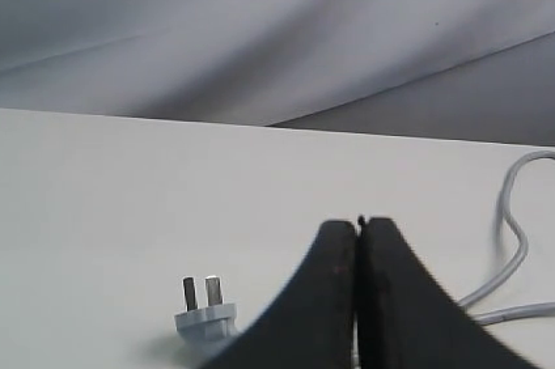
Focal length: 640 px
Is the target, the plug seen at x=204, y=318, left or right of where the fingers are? left
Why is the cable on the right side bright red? The cable on the right is actually grey, not bright red.
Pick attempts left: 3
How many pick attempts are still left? There are 3 pick attempts left.
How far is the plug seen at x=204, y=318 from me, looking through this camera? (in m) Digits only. 0.382
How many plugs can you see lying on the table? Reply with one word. One
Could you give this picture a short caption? Gripper near a plug on a white surface
